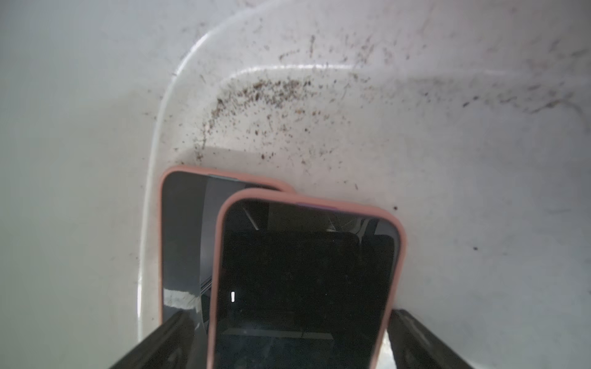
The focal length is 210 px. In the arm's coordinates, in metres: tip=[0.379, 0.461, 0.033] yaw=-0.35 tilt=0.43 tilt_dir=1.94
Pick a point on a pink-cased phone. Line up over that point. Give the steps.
Pink-cased phone: pixel (376, 212)
Going straight down, the gripper lands at: (297, 299)
Gap right in the image ≈ 0.033 m
Gap up in the image ≈ 0.044 m
Image right, in the arm's axes = (cos(yaw), sin(yaw)) = (cos(-0.35), sin(-0.35)) = (0.939, -0.343)
Image up, in the arm's axes = (-sin(yaw), cos(yaw)) = (0.343, 0.939)
Move = gap right * image right + gap up * image up = 0.033 * (0.939, -0.343) + 0.044 * (0.343, 0.939) = (0.046, 0.030) m
New position = tip + move = (0.379, 0.461) + (0.046, 0.030) = (0.425, 0.491) m
Distance to move = sqrt(0.046^2 + 0.030^2) = 0.055 m
Lined up before the move (within 0.02 m)? 0.055 >= 0.02, so no
